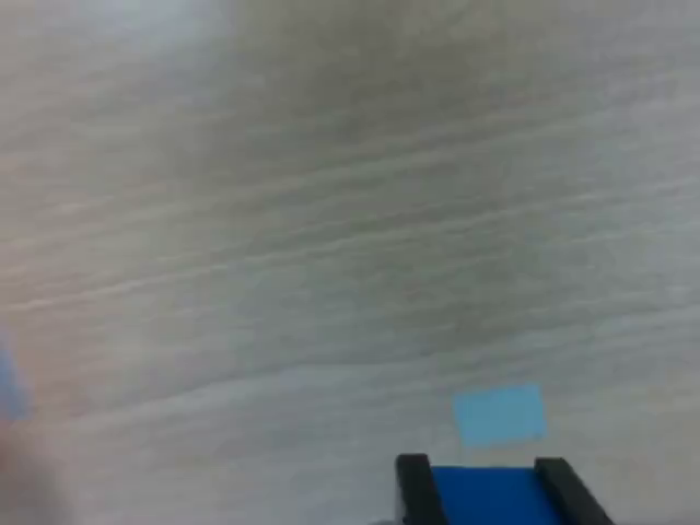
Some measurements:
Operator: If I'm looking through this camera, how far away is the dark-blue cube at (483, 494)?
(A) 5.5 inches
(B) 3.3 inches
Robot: (A) 5.5 inches
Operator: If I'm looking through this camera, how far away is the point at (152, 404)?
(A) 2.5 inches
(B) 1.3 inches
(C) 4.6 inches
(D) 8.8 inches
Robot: (D) 8.8 inches
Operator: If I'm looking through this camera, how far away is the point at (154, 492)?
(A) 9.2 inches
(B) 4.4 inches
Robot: (A) 9.2 inches
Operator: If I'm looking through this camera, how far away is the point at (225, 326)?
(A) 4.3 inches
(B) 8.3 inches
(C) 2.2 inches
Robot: (B) 8.3 inches
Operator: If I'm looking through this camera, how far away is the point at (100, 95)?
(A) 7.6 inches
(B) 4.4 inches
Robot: (A) 7.6 inches
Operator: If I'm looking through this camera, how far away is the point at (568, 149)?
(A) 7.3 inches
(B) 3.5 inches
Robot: (A) 7.3 inches
